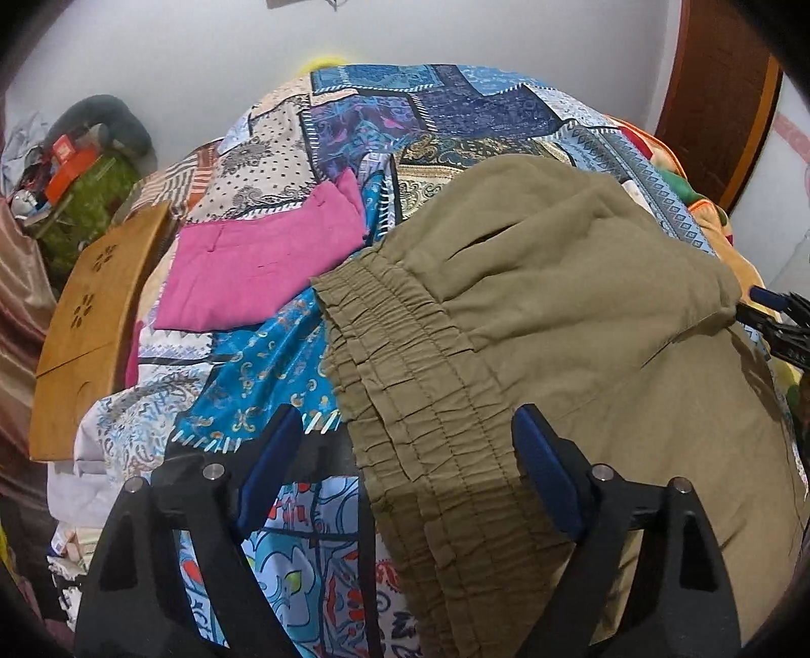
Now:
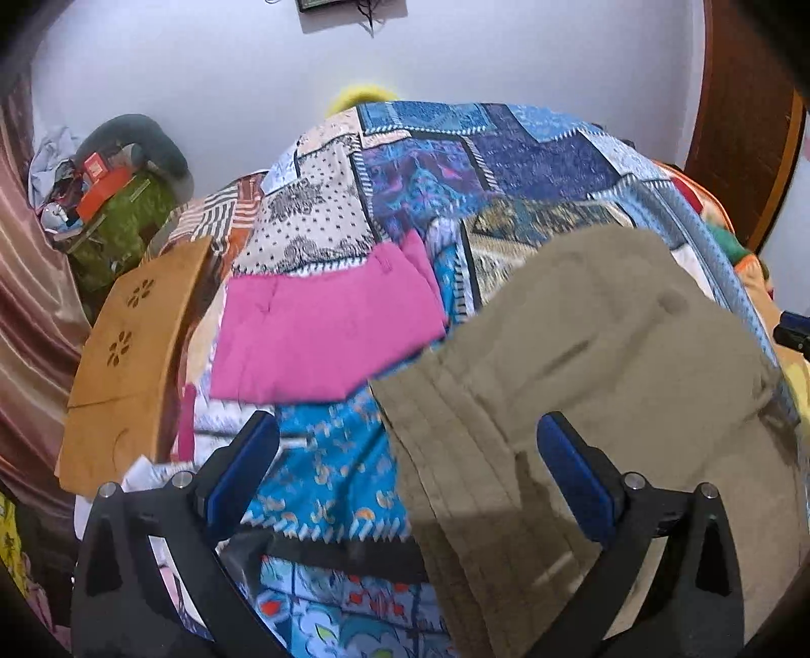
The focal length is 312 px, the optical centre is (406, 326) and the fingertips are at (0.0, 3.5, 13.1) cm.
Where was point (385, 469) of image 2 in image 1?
[300, 372]
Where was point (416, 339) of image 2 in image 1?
[340, 256]
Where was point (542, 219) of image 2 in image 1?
[467, 145]
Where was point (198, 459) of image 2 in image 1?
[141, 385]
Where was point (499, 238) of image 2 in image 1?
[424, 164]
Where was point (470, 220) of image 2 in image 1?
[399, 154]
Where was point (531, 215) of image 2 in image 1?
[455, 143]
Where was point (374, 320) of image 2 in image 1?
[305, 246]
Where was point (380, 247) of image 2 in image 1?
[318, 187]
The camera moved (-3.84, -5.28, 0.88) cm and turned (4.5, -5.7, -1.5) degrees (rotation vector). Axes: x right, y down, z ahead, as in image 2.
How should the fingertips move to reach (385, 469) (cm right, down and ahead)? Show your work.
Same point in image 1: (300, 372)
Lens distortion: too large to triangulate
Depth ~ 19.7 cm
Right of the camera ~ -1.5 cm
Down from the camera ~ 9.9 cm
Offset = (right, down, depth) - fingertips = (-1.5, 9.9, 19.7) - (0.0, 3.5, 13.1) = (-1.5, 6.4, 6.6) cm
If I closed now, would that point be between the fingertips? no
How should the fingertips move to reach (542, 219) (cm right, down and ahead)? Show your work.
Same point in image 1: (467, 145)
Lens distortion: too large to triangulate
Depth ~ 26.1 cm
Right of the camera ~ 12.8 cm
Down from the camera ~ -10.0 cm
Offset = (right, down, depth) - fingertips = (12.8, -10.0, 26.1) - (0.0, 3.5, 13.1) = (12.8, -13.5, 13.0) cm
If I closed now, would that point be between the fingertips? no
